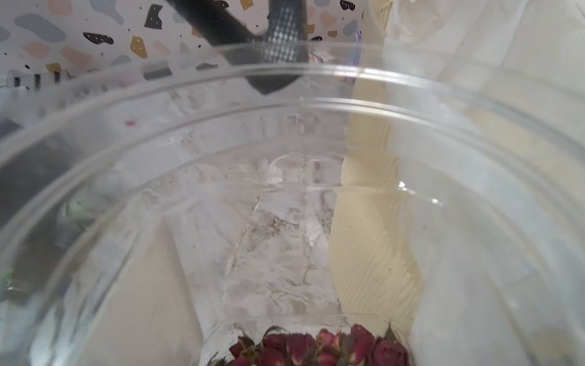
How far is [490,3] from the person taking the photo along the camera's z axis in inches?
9.97

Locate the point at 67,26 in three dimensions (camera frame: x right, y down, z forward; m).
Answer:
(-0.371, -0.238, 0.557)

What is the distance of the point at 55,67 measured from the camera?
0.589 meters

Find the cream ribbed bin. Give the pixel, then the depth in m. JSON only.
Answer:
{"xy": [544, 55], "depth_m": 0.278}

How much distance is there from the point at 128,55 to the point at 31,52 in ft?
0.470

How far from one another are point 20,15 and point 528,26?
684 millimetres

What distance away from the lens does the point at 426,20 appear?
0.243 meters

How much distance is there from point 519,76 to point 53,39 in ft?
2.230

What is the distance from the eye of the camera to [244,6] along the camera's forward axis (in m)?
0.643

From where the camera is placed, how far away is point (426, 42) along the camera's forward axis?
0.849 ft

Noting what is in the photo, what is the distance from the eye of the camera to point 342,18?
73.4cm

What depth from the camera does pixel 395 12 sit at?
210 millimetres

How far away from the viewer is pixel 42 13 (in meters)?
0.534

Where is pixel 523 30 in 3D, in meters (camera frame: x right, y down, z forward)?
(0.202, -0.123, 0.271)

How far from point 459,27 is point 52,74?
0.653m
